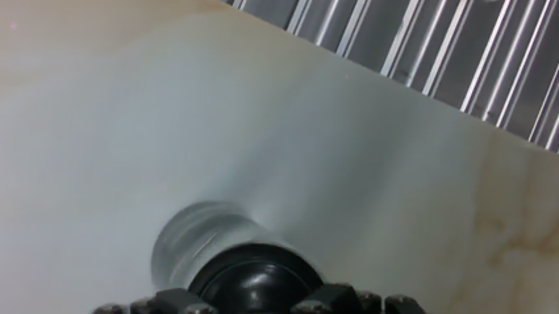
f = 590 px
Say which is more distant from the camera: the surface at (546,142) or the surface at (234,149).
Answer: the surface at (546,142)
i need the depth for the surface at (5,312)
Roughly is fine.
Answer: 307 millimetres
Pick the farther one: the surface at (382,283) or the surface at (130,166).
Answer: the surface at (382,283)
Depth reading at the surface at (261,172)? Roughly is fine.
Answer: 364 millimetres
Checking: how far is the surface at (221,16) from my camera right now? Roughly is fine.
Answer: 331 millimetres
What is the distance between the surface at (546,142) and the surface at (5,312), measured point to point? Roughly is fine.
Answer: 413 millimetres
